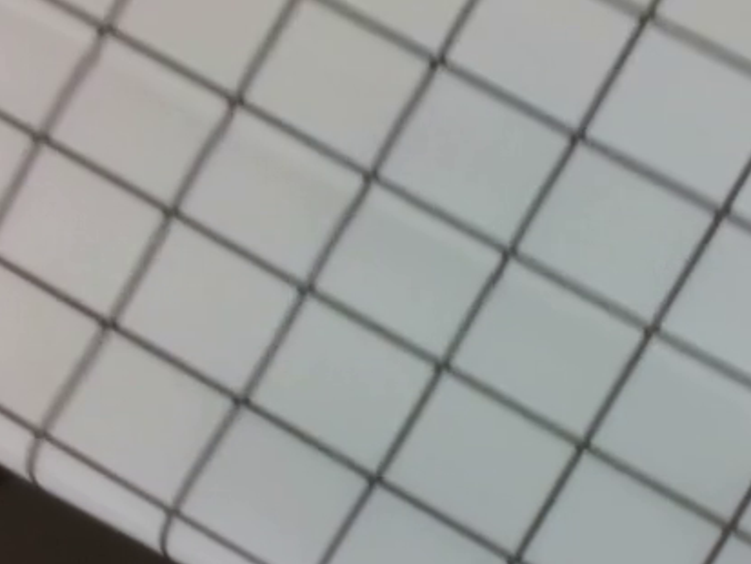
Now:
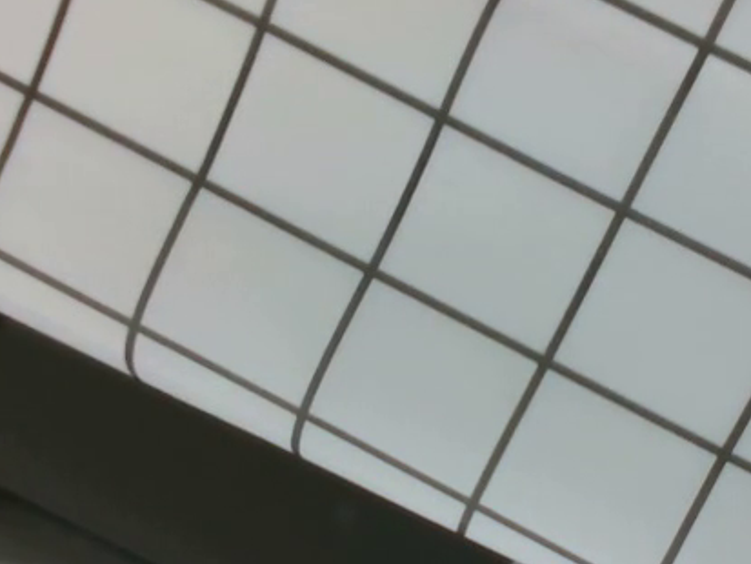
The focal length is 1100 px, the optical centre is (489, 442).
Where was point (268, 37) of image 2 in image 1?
[309, 295]
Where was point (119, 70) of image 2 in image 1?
[188, 312]
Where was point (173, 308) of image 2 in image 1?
[208, 500]
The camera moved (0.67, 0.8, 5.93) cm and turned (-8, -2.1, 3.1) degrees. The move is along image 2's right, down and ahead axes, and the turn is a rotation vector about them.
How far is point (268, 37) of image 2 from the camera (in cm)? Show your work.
In image 1: (309, 295)
Lens distortion: small
Corrected for the turn = (309, 295) rotated by (8, 2.1, -3.1) degrees = (334, 145)
Parallax in y = 145 - 37 = 108 px
Pixels from centre = 145 - 442 = -297 px
Depth = (focal length × move down - pixels from centre × move ahead) / parallax = (1100 × 0.8 - (-297) × 5.93) / 108 = (880 - (-1761.21)) / 108 = 2641.21 / 108 = 24.5 cm
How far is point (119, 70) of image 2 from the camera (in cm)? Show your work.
In image 1: (188, 312)
Lens distortion: small
Corrected for the turn = (188, 312) rotated by (8, 2.1, -3.1) degrees = (213, 171)
Parallax in y = 171 - 70 = 101 px
Pixels from centre = 171 - 442 = -271 px
Depth = (focal length × move down - pixels from centre × move ahead) / parallax = (1100 × 0.8 - (-271) × 5.93) / 101 = (880 - (-1607.03)) / 101 = 2487.03 / 101 = 24.6 cm
